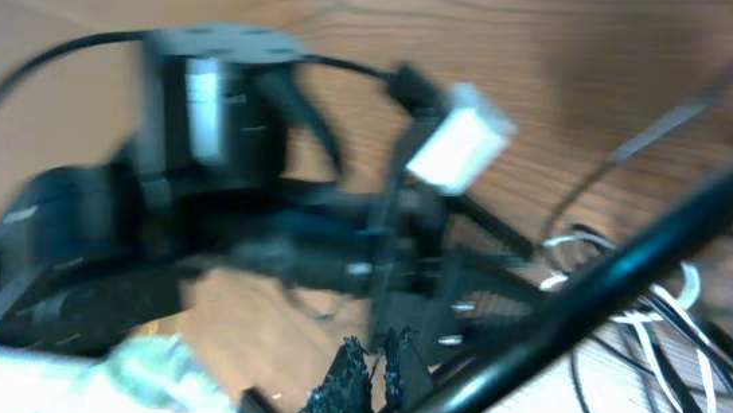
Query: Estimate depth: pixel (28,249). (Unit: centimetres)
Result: roughly 17.5 cm
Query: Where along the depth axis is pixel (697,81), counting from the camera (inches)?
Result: roughly 13.2 in
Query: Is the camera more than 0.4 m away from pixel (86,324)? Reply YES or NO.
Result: NO
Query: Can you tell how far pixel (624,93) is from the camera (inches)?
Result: roughly 14.6 in
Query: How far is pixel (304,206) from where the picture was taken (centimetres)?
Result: roughly 22.5 cm
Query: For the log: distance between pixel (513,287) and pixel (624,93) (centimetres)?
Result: roughly 26.5 cm
